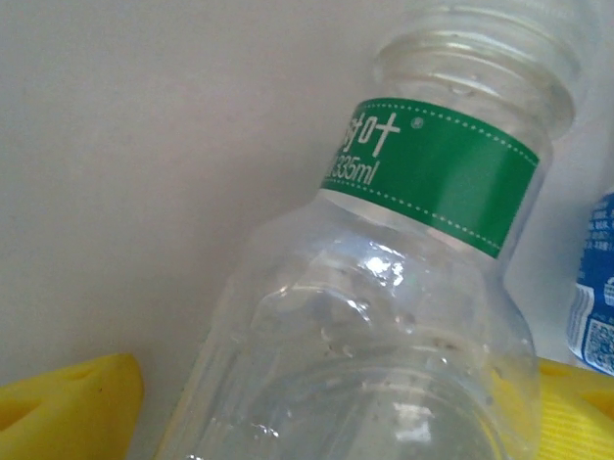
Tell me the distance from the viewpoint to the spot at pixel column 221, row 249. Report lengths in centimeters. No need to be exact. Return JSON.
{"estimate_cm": 10}
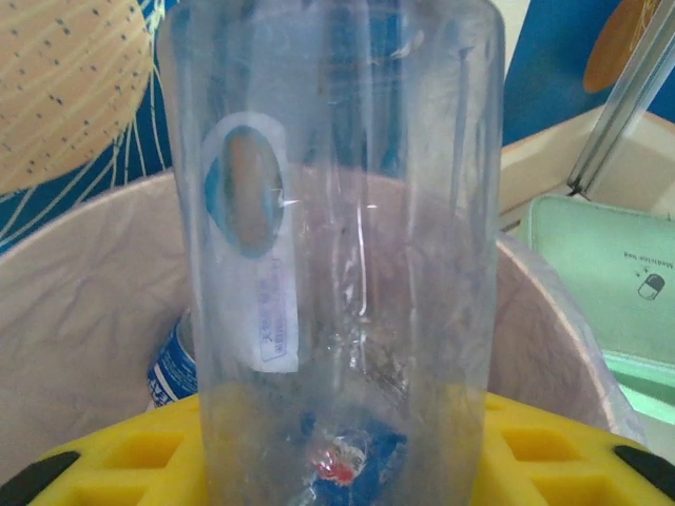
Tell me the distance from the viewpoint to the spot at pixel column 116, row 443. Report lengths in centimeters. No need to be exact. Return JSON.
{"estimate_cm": 7}
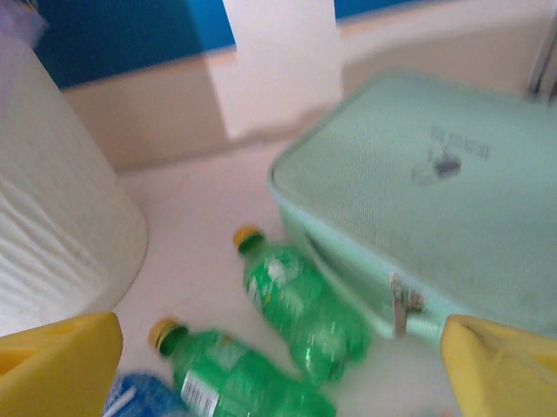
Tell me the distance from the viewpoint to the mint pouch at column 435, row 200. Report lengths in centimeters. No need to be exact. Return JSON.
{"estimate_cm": 26}
